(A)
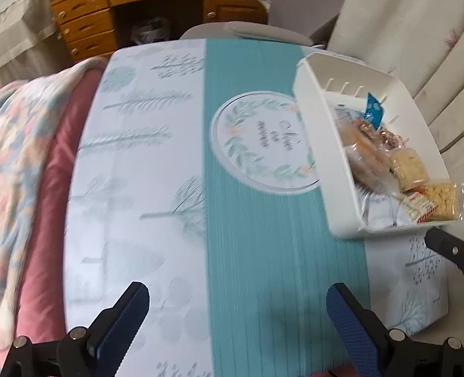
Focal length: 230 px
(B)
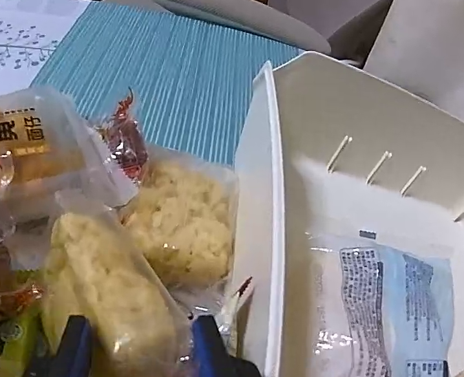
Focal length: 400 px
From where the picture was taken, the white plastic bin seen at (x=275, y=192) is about 15 cm away.
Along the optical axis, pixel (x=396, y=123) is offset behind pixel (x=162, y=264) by 8 cm.
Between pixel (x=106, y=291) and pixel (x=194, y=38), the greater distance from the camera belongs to pixel (x=194, y=38).
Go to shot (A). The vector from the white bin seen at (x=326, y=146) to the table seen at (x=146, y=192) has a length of 25 cm.
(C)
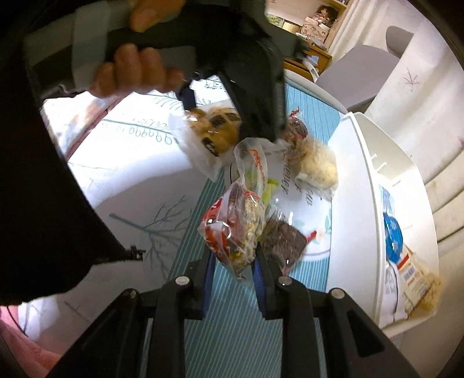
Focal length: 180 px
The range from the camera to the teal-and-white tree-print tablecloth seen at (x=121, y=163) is 19 cm.
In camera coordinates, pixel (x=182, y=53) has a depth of 8 cm.
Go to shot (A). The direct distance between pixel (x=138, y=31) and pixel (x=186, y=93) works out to 131 cm.
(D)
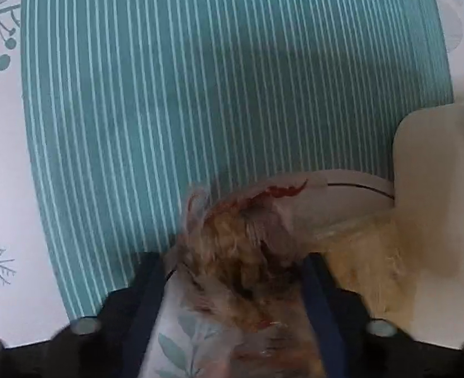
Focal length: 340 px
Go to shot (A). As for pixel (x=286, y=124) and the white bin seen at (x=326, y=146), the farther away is pixel (x=286, y=124).
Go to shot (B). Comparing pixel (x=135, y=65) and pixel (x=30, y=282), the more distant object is pixel (x=135, y=65).
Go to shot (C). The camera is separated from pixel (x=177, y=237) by 16 cm.
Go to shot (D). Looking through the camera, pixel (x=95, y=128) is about 12 cm away.
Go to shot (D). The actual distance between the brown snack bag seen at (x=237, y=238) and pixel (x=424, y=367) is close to 7 cm.
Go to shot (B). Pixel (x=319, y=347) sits 18 cm from the camera.
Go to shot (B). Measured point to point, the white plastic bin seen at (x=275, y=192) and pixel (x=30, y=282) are 11 cm apart.
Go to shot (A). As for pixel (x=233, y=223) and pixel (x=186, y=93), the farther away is pixel (x=186, y=93).
